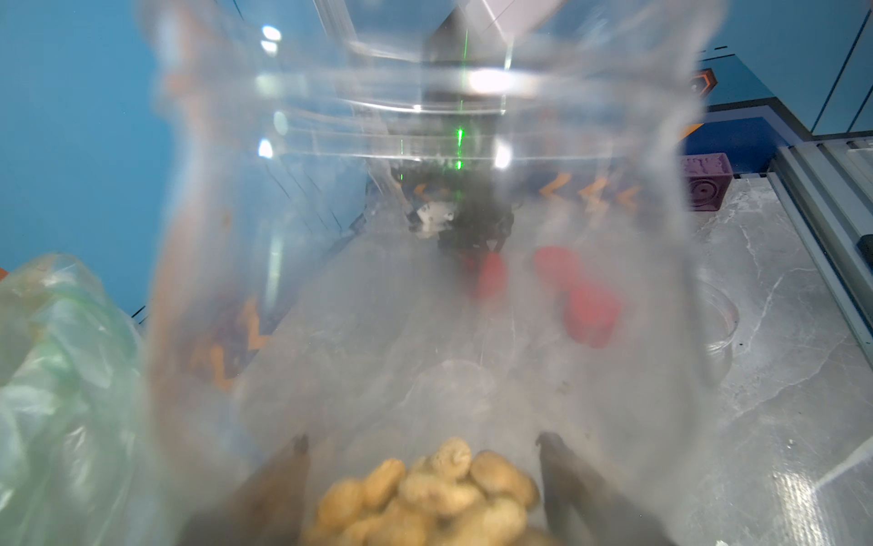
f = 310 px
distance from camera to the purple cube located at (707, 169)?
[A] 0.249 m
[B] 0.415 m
B
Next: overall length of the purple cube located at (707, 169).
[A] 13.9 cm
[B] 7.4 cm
B
